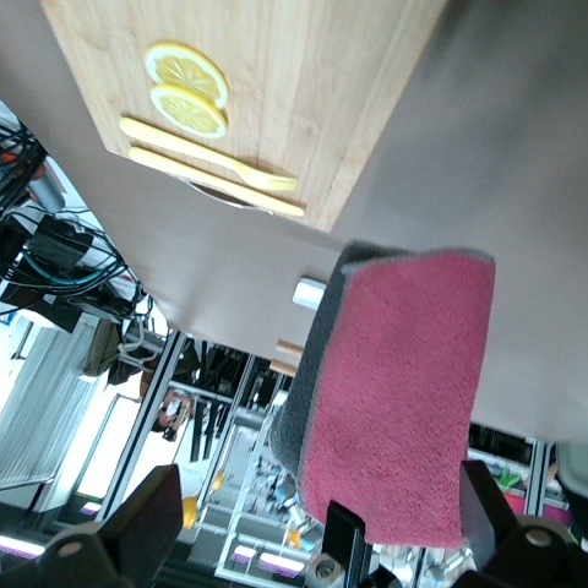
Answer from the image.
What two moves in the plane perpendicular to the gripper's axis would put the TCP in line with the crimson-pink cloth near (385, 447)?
2.9 cm to the right / 3.6 cm down.

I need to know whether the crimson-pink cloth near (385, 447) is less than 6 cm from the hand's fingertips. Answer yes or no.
No.

